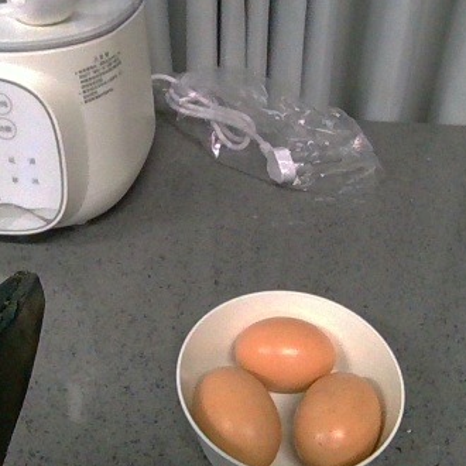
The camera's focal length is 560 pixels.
**What is the remaining forward travel for the fingers to reach the white bowl at (363, 353) (metres)? Format: JSON**
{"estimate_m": 0.148}

**Tell me the along-axis distance from the gripper's tips to the egg at (235, 411). (Unit: metres) Format: JSON**
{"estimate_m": 0.107}

**Tell me the sideways distance I'd have to cover to line up with the white bowl at (363, 353). (Unit: metres) Format: JSON Positive means right.**
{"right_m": 0.076}

